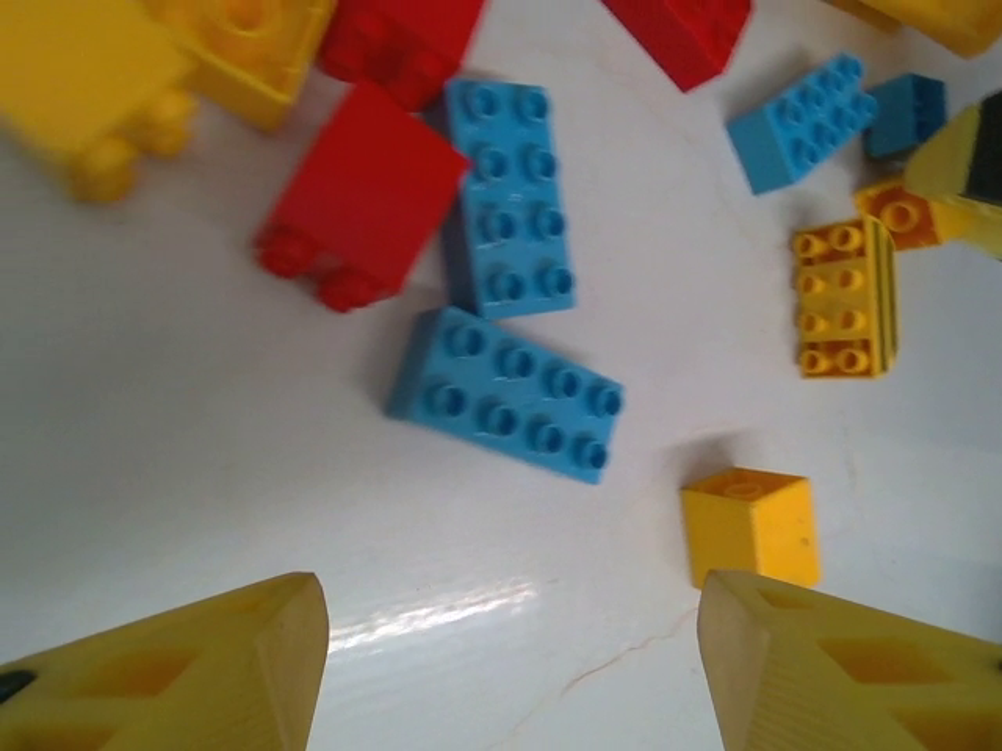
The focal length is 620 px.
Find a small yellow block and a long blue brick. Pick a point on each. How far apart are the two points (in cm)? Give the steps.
Small yellow block: pixel (753, 528), depth ≈ 19.9 cm
Long blue brick: pixel (506, 396), depth ≈ 16.4 cm
Difference across the image ≈ 9.2 cm
Depth difference = 19.9 − 16.4 = 3.5 cm
Straight-line distance = √(difference across the image² + depth difference²) = √(9.2² + 3.5²) = 9.8 cm
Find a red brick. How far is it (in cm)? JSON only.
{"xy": [360, 197], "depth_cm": 13.3}
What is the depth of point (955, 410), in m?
0.33
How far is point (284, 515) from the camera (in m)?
0.15
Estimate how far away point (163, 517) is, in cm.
14.0
